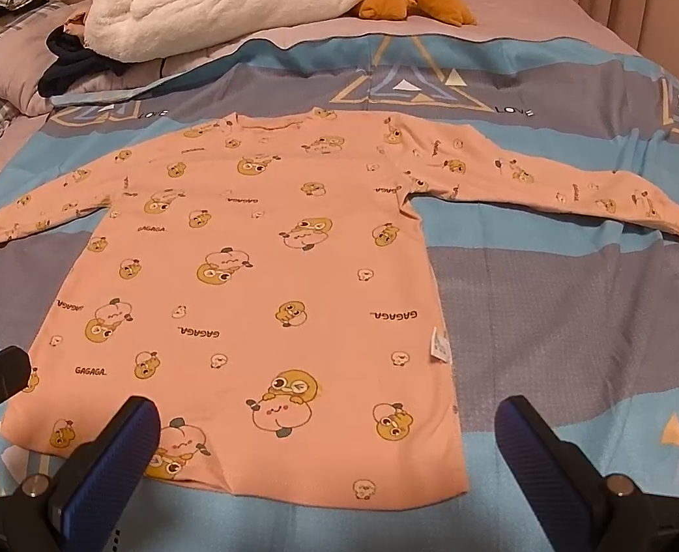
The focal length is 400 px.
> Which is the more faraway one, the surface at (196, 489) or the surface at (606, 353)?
Looks like the surface at (606, 353).
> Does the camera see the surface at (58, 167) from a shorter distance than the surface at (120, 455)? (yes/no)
No.
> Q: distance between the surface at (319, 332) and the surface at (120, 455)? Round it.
Somewhere around 0.21 metres.
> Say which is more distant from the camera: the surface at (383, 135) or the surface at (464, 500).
The surface at (383, 135), I'd say.
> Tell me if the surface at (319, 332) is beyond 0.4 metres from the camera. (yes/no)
No.
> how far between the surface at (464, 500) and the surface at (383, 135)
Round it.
Looks like 0.40 metres.
